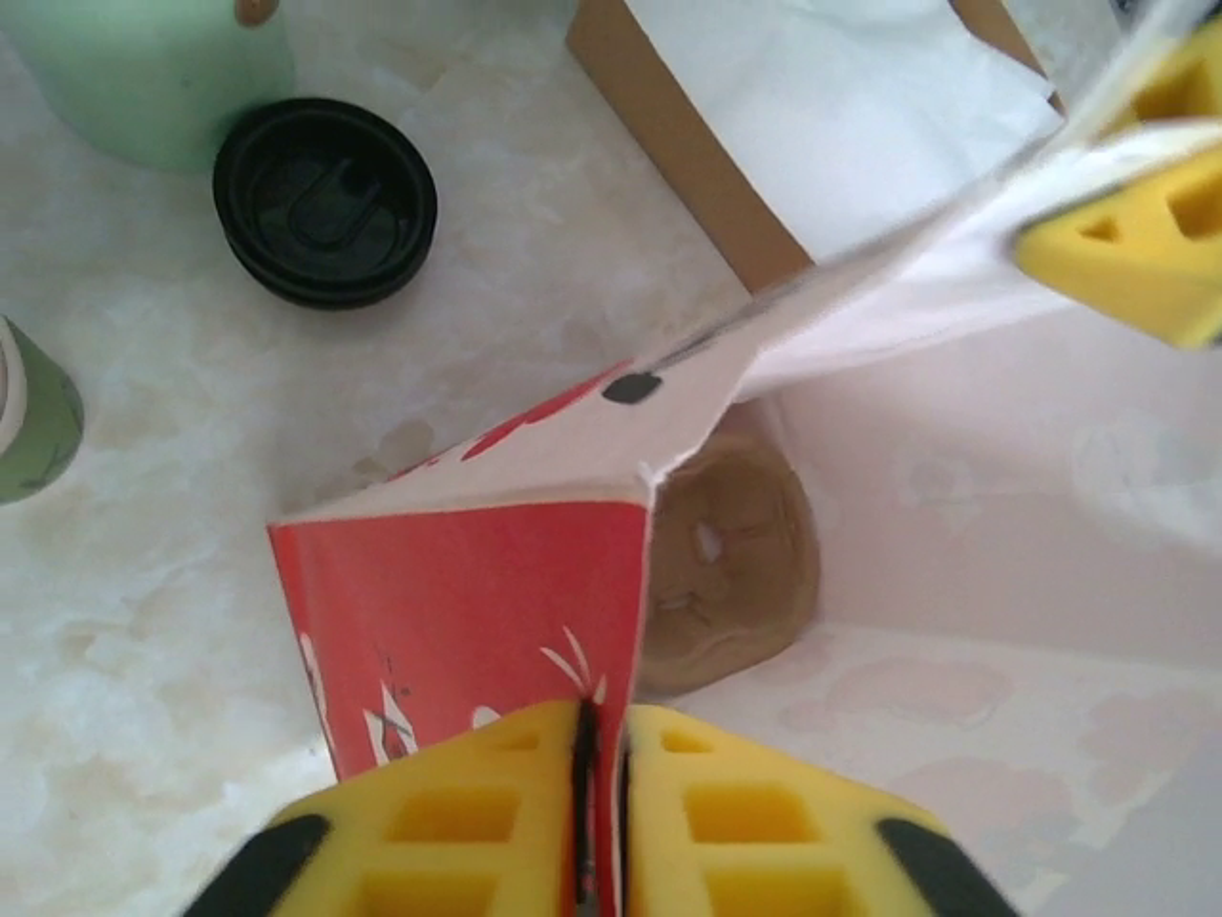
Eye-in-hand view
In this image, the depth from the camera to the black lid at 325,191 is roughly 333 millimeters.
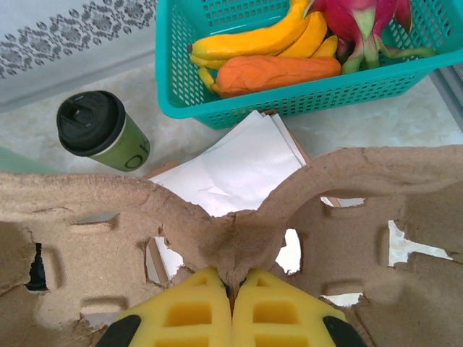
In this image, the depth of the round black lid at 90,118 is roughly 337 millimeters.
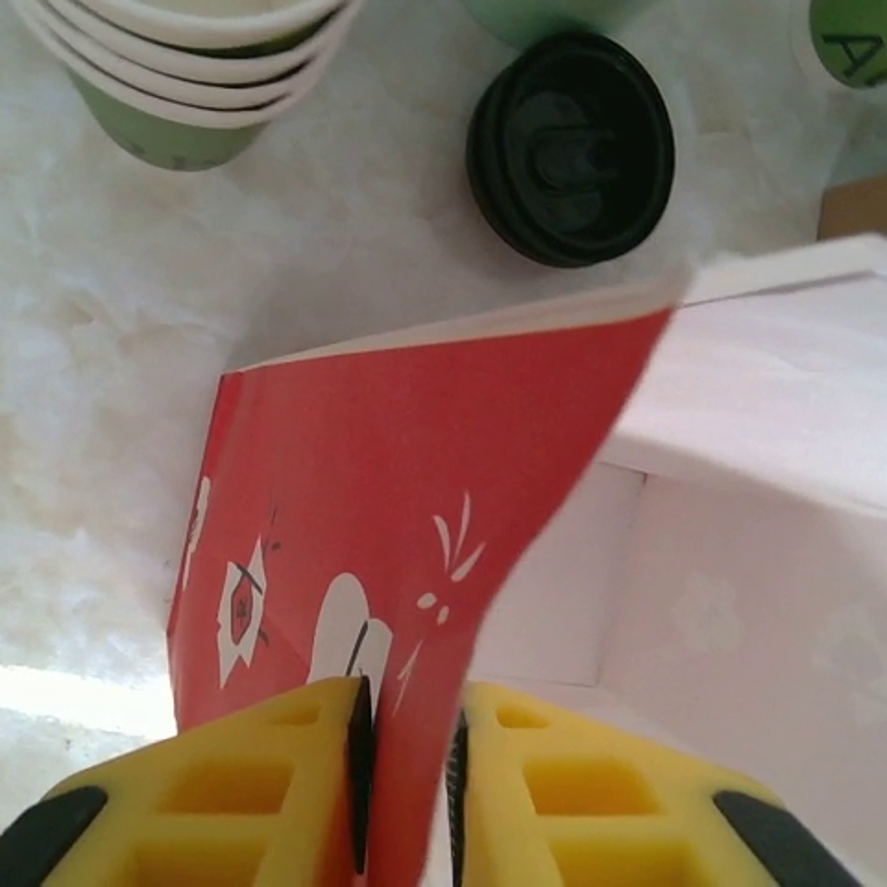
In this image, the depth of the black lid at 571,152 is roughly 308 millimeters.
